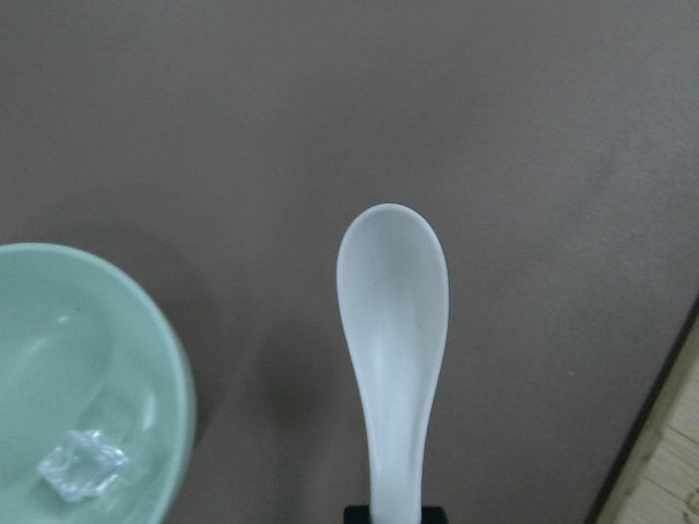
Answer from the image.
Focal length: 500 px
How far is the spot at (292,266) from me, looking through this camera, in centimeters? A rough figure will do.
Estimated at 24 centimeters.
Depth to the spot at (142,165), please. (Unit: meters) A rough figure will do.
That's 0.26 meters.
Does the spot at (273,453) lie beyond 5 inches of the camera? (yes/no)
Yes.
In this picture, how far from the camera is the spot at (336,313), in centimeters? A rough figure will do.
I'd estimate 24 centimeters.
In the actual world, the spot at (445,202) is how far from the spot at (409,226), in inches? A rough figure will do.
I get 3 inches.
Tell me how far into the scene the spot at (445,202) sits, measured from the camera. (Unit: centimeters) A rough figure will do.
About 25 centimeters.
